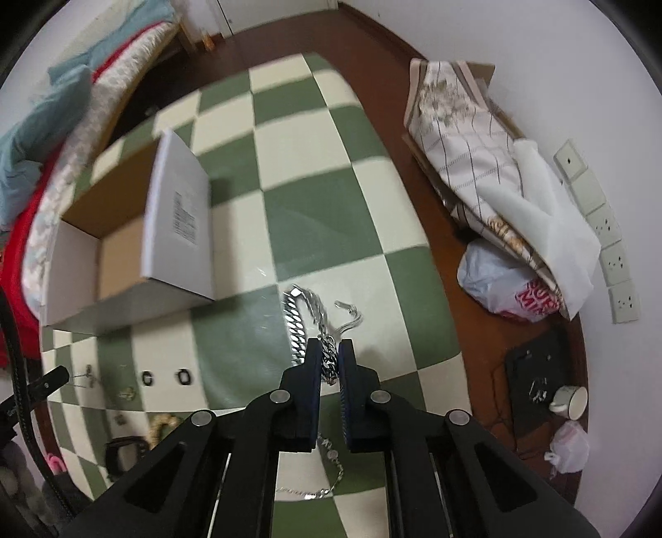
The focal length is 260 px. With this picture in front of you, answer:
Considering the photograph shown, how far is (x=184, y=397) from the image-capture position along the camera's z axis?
164 mm

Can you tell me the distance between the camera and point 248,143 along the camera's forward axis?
8.40 inches

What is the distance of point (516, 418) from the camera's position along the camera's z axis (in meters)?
0.483

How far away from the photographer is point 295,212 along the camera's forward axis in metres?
0.188

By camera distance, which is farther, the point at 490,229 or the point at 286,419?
the point at 490,229

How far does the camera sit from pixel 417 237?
6.86 inches

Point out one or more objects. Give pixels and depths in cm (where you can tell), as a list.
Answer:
- black watch (122,453)
- thick silver chain (296,321)
- cup (571,399)
- table (315,215): 18.6 cm

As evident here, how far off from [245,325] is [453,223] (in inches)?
25.66

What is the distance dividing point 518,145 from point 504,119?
7.47 inches

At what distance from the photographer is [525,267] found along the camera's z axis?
1.391 ft

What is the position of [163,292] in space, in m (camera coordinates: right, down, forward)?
(-0.103, 0.007, 0.134)

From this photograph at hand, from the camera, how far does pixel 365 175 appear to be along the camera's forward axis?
0.622 ft

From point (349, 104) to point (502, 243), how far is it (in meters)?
0.395

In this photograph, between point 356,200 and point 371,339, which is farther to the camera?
point 356,200

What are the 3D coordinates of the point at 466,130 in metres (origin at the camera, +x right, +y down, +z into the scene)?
(0.316, -0.347, 0.451)

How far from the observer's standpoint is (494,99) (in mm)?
482

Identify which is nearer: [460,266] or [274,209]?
[274,209]

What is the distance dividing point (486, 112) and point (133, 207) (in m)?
0.752
